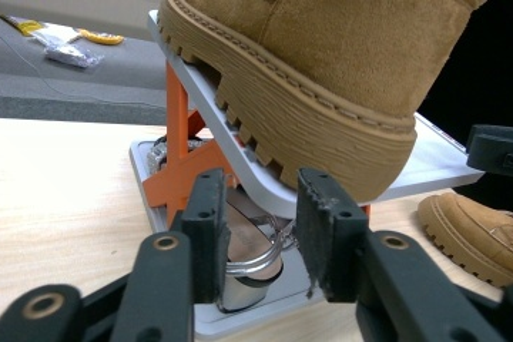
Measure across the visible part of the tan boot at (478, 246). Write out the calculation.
True span ~ 9.8 cm
Opposite edges: (473, 274), (486, 207)
Span in pixels = sqrt((486 - 473)**2 + (274 - 207)**2) = 68 px
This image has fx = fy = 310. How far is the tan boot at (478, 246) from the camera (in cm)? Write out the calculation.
Depth = focal length * true span / span in pixels = 310 * 9.8 / 68 = 44.7 cm
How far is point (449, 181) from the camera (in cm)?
23.1
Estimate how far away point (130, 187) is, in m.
0.350
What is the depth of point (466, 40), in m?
1.085
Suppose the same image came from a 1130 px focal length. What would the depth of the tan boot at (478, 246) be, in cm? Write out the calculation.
Depth = focal length * true span / span in pixels = 1130 * 9.8 / 68 = 162.9 cm
